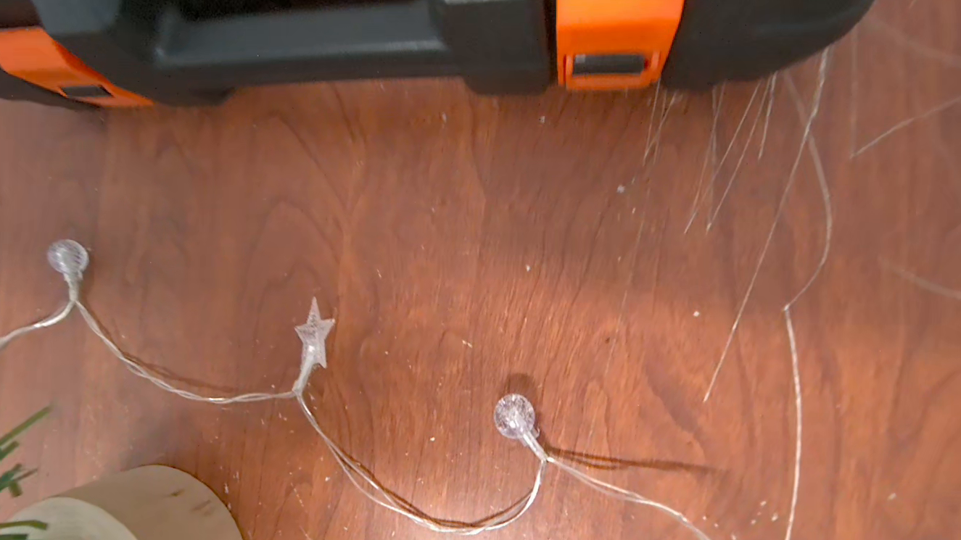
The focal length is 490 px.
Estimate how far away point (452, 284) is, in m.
0.208
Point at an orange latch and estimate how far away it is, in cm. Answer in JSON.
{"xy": [620, 2], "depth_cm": 13.3}
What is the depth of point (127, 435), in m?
0.252
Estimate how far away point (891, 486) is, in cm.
17.3
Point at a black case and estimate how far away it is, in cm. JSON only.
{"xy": [195, 2], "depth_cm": 19.4}
